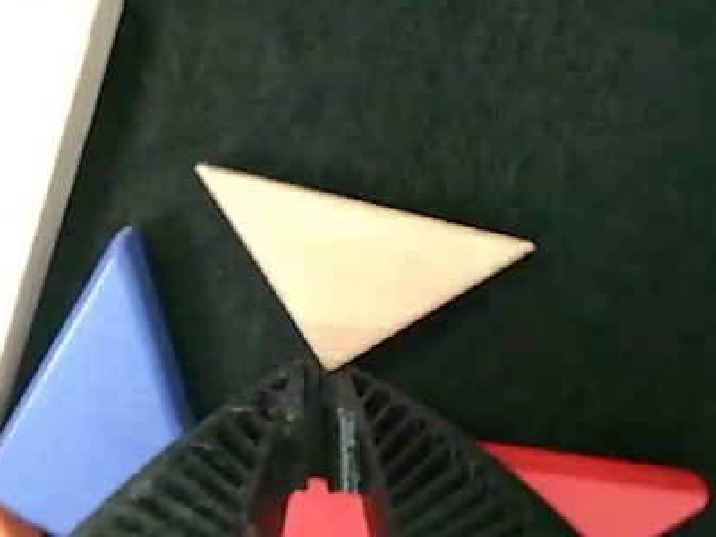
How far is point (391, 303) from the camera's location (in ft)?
0.389

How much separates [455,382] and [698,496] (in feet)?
0.135

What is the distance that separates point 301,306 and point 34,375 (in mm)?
46

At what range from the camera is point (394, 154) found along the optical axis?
120 mm

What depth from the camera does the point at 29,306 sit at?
0.418ft

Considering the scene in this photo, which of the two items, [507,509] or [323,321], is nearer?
[507,509]

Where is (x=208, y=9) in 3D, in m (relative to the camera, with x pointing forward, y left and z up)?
(0.116, 0.021, 0.037)

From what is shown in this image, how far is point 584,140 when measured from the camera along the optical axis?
0.119 m

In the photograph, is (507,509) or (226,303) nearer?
(507,509)

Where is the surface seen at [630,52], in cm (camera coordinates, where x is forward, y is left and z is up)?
(11.6, -3.9, 3.1)

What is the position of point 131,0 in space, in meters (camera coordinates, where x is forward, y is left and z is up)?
(0.116, 0.032, 0.038)

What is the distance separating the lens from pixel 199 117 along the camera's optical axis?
120 mm

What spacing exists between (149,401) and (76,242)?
0.027 meters

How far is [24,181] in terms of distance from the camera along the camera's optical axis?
0.120 meters

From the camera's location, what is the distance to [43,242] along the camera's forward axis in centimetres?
12.3

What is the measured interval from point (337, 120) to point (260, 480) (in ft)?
0.171

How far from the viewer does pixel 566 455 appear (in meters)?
0.131

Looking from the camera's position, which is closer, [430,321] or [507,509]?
[507,509]

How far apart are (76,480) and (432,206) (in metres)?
0.071

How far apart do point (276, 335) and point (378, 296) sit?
0.064 ft

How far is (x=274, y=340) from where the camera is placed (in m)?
0.128
